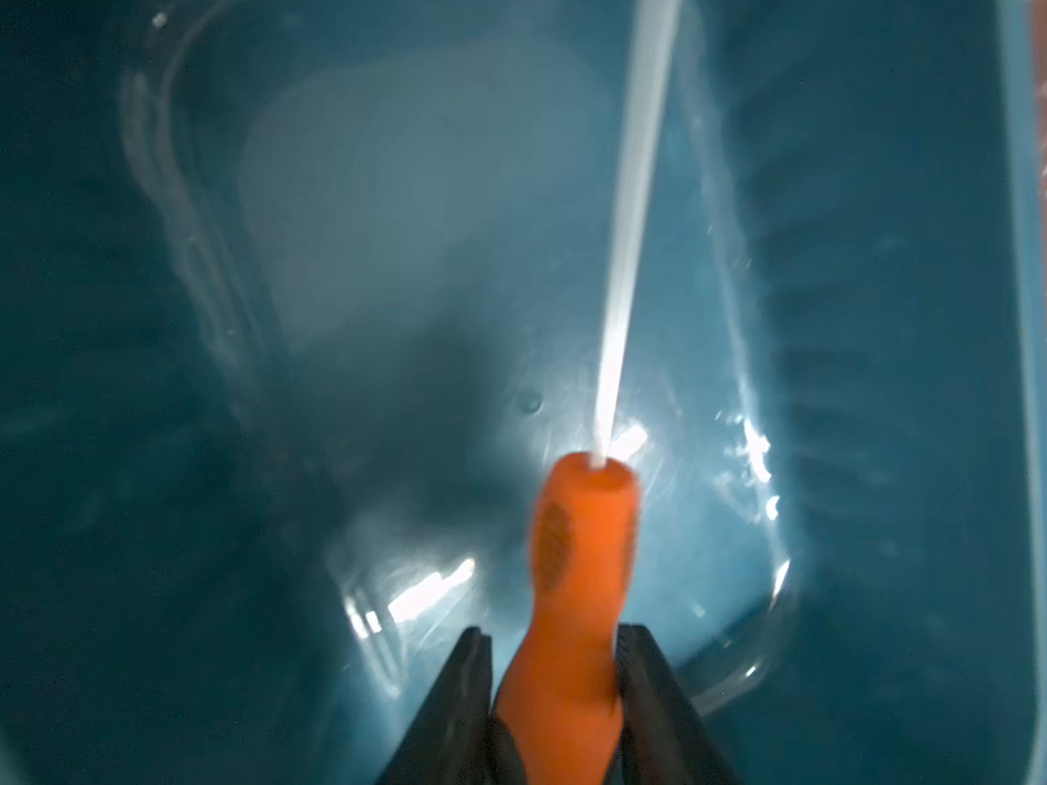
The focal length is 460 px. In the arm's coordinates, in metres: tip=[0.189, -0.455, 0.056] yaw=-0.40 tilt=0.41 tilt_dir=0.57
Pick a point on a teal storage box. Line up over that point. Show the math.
Teal storage box: at (1022, 334)
Spot straight below the gripper: (552, 643)
Error right in the image ≈ 0.077 m
Error up in the image ≈ 0.060 m
Image right, in the arm's axes = (cos(yaw), sin(yaw)) = (cos(-0.40), sin(-0.40)) = (0.921, -0.389)
Image up, in the arm's axes = (-sin(yaw), cos(yaw)) = (0.389, 0.921)
Move = error right × image right + error up × image up = 0.077 × (0.921, -0.389) + 0.060 × (0.389, 0.921) = (0.094, 0.025) m
Target = tip + move = (0.189, -0.455) + (0.094, 0.025) = (0.283, -0.430) m
Length of the move = √(0.094² + 0.025²) = 0.097 m
Lined up before the move (within 0.02 m)? 0.097 ≥ 0.02, so no
